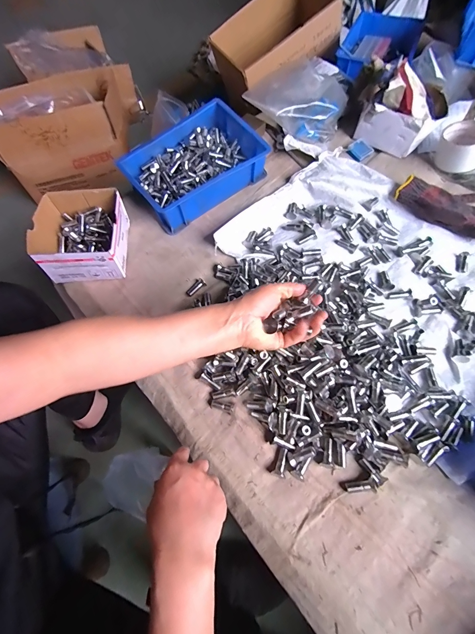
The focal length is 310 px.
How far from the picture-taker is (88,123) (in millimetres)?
884

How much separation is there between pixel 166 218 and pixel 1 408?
0.399 meters

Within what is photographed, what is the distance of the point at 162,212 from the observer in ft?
1.744

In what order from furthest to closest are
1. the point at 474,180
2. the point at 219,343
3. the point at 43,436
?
the point at 474,180
the point at 43,436
the point at 219,343

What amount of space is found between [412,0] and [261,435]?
4.837 feet

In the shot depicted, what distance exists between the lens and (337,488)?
41.5cm

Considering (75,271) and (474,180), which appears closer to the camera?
(75,271)

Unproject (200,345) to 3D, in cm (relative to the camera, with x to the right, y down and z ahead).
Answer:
(-4.2, 3.1, 34.5)

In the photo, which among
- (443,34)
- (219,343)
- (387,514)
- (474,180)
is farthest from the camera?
(443,34)

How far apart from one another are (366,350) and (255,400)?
18.1cm

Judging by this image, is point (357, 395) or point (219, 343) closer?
point (219, 343)

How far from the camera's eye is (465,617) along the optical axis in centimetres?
36.5

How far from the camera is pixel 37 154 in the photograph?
90.1 cm

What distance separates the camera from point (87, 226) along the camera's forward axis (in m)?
0.534

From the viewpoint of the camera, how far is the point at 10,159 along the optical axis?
2.891 feet

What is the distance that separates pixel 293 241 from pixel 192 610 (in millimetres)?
519

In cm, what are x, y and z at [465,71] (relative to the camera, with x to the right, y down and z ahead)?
(51.3, -55.7, 68.2)

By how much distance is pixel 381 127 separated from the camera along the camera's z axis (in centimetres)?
65.7

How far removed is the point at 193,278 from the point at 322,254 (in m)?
0.235

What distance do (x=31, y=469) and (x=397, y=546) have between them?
0.491 m

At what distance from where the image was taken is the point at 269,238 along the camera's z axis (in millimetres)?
585

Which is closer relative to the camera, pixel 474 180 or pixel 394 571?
pixel 394 571

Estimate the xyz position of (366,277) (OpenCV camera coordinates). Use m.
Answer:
(0.221, -0.069, 0.531)
